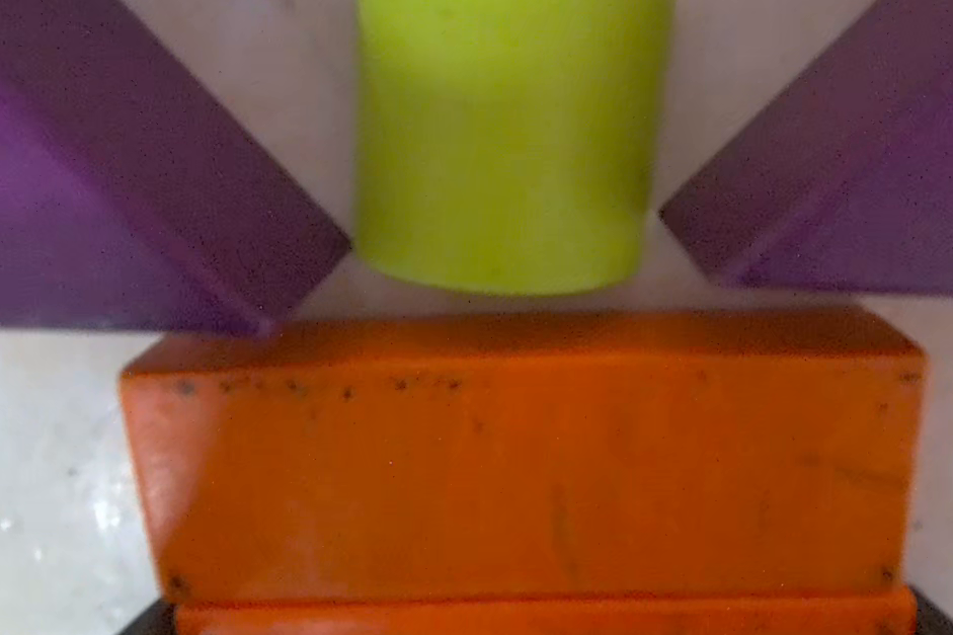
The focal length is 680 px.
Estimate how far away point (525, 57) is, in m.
0.064
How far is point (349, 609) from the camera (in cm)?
8.1
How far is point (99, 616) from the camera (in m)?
0.102
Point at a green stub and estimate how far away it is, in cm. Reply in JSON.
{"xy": [505, 122], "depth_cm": 6.6}
